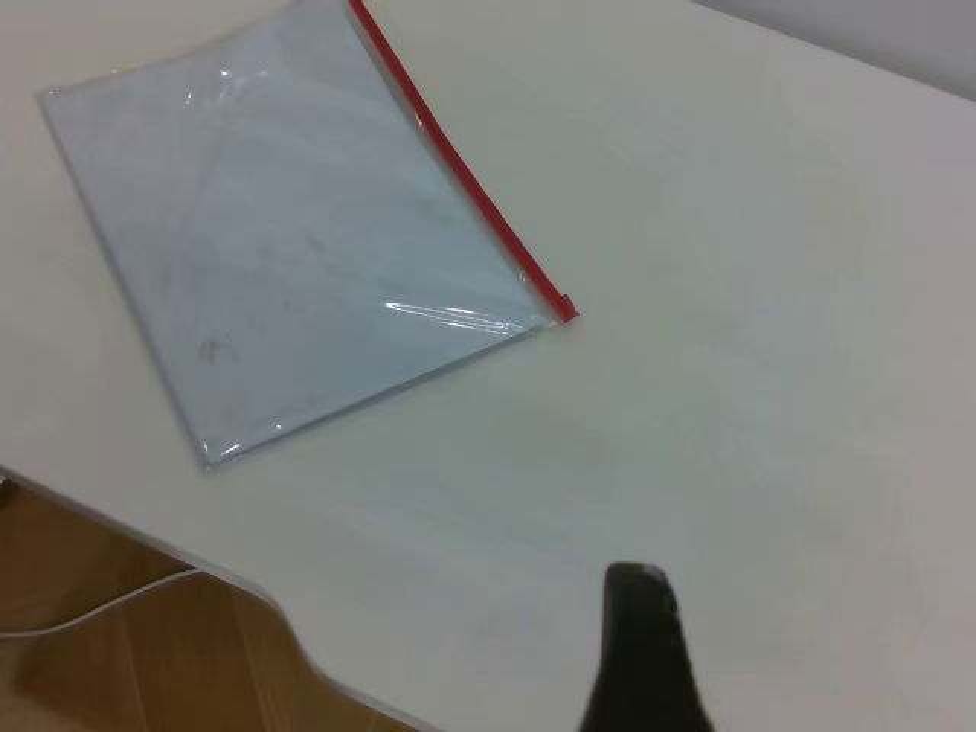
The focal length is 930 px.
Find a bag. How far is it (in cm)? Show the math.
Position in the image: (288, 231)
Edge pixels: (121, 283), (452, 147)
Size in pixels = √((452 - 121)² + (283 - 147)²) = 358 px
True size ≈ 23.4 cm
Depth = focal length · true size / size in pixels = 930 · 23.4 / 358 = 60.8 cm
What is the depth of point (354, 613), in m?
0.47
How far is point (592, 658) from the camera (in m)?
0.47
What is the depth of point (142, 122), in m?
0.63
